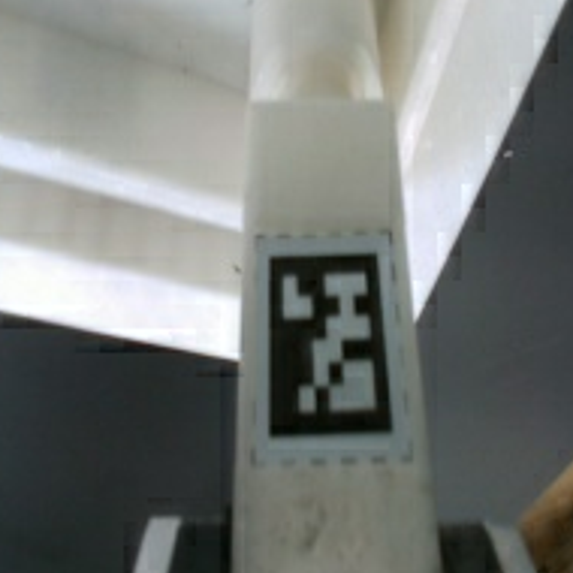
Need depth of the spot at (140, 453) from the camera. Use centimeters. Around 25.4 cm
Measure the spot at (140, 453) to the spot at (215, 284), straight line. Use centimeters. Around 13.5 cm
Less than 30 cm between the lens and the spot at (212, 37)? Yes
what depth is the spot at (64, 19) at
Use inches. Around 5.0 in
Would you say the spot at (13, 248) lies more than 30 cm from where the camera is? No
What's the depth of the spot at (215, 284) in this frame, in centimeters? Around 14.2 cm
